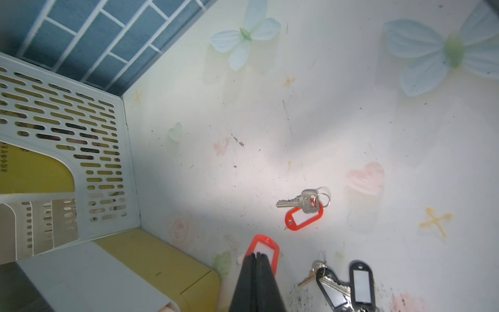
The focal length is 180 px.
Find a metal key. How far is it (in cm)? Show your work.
Location: (302, 202)
Opposite edges: (276, 204), (312, 201)
Apparent span = √((312 − 276)² + (204 − 201)²) = 36 px
Actual span ≈ 4.5 cm
Depth = focal length × actual span / apparent span = 180 × 4.5 / 36 = 22.5 cm
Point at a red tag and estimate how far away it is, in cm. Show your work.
Location: (262, 245)
Opposite edges: (250, 243), (277, 260)
Apparent span = √((277 − 250)² + (260 − 243)²) = 32 px
Actual span ≈ 4.1 cm
Depth = focal length × actual span / apparent span = 180 × 4.1 / 32 = 23.1 cm
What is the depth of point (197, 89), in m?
0.305
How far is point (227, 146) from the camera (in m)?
0.272
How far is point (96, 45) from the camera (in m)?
0.321
